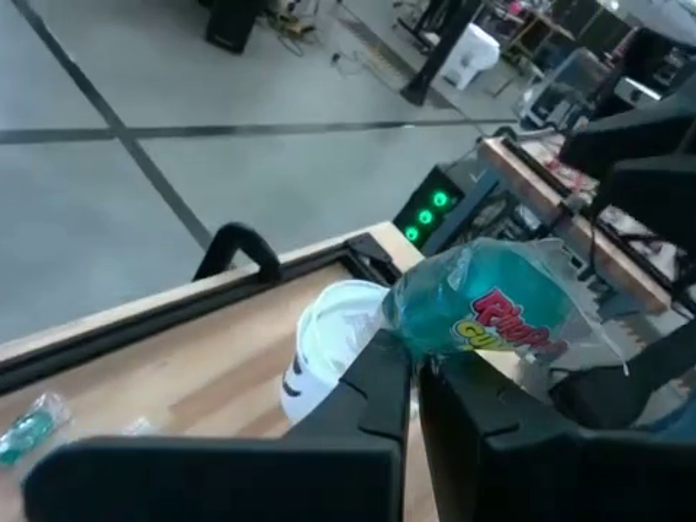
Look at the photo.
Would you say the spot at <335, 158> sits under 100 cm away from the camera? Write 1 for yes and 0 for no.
0

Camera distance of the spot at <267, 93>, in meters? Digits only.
2.927

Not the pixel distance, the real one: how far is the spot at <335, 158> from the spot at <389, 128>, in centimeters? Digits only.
94.0

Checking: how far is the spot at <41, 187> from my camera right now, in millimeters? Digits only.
1626

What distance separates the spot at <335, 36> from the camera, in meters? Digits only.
4.311

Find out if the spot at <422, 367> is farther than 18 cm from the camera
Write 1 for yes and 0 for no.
0

